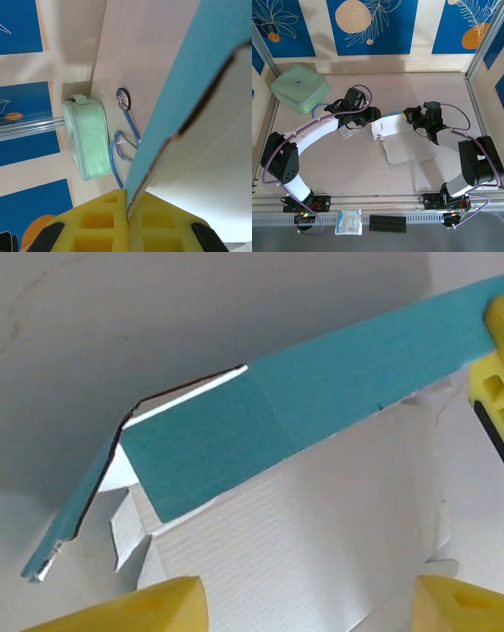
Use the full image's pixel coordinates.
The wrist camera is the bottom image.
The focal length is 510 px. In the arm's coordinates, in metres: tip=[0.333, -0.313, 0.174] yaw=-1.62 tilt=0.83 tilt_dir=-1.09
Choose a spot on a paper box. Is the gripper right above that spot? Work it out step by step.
Paper box: pixel (313, 394)
Going straight down, the gripper lands at: (51, 482)
Offset right in the image ≈ 0.035 m
Offset up in the image ≈ 0.037 m
Image right, in the arm's axes = (cos(yaw), sin(yaw)) = (cos(-1.62), sin(-1.62)) = (-0.049, -0.999)
Image up, in the arm's axes = (-sin(yaw), cos(yaw)) = (0.999, -0.049)
Move = offset right · image right + offset up · image up = 0.035 · (-0.049, -0.999) + 0.037 · (0.999, -0.049) = (0.035, -0.037) m
Target = tip + move = (0.333, -0.313) + (0.035, -0.037) = (0.368, -0.350) m
Distance to move = √(0.035² + (-0.037)²) = 0.051 m
Lined up (within 0.02 m)? 0.051 ≥ 0.02, so no
